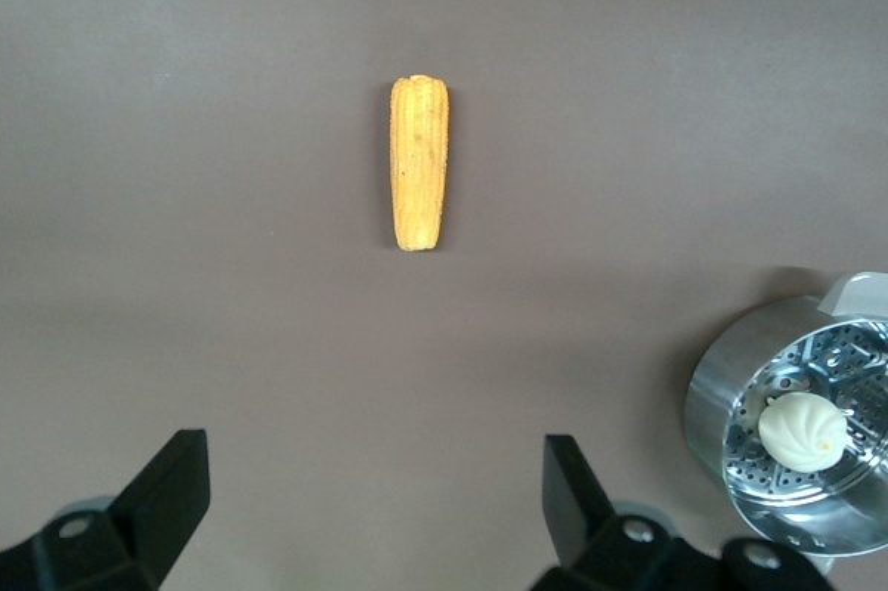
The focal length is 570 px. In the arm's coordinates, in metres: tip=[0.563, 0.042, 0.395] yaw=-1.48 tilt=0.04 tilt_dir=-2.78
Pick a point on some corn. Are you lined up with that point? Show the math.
Corn: pixel (420, 96)
Where the gripper would land: (398, 242)
Error right in the picture ≈ 0.021 m
Error up in the picture ≈ 0.129 m
Picture right, in the arm's axes = (cos(yaw), sin(yaw)) = (cos(-1.48), sin(-1.48)) = (0.091, -0.996)
Picture up, in the arm's axes = (-sin(yaw), cos(yaw)) = (0.996, 0.091)
Move = error right * picture right + error up * picture up = 0.021 * (0.091, -0.996) + 0.129 * (0.996, 0.091) = (0.130, -0.009) m
Target = tip + move = (0.563, 0.042) + (0.130, -0.009) = (0.693, 0.033) m
Distance to move = sqrt(0.130^2 + (-0.009)^2) = 0.130 m
Lined up (within 0.02 m)? 0.130 >= 0.02, so no
